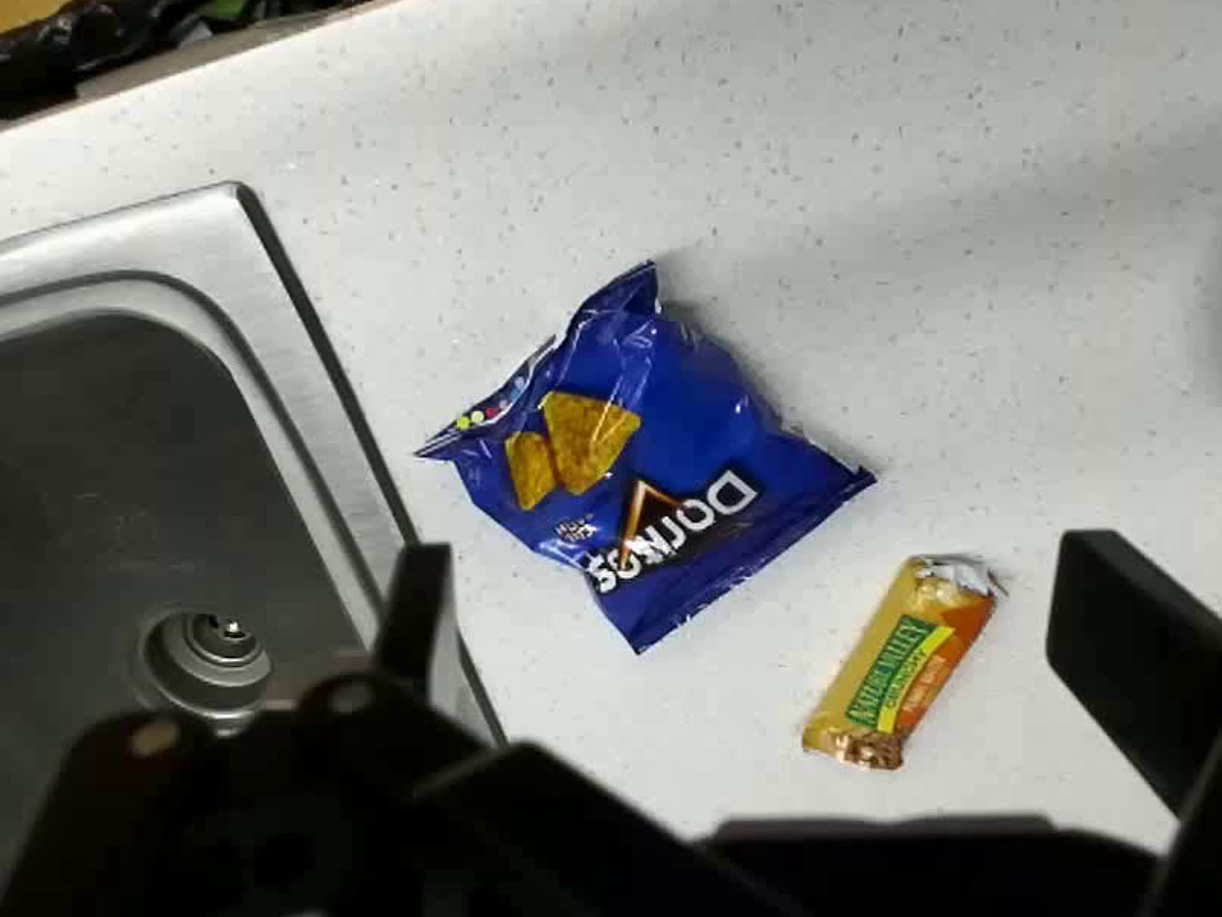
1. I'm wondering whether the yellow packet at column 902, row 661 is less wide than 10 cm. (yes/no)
Yes
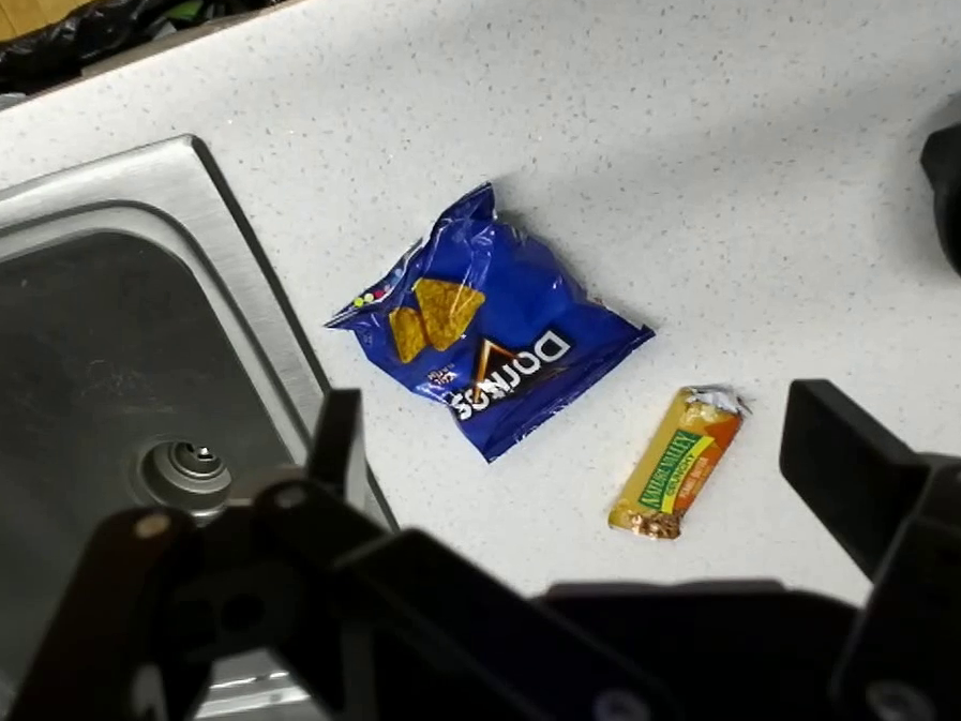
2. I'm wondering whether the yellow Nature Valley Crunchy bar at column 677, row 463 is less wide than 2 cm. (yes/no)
No
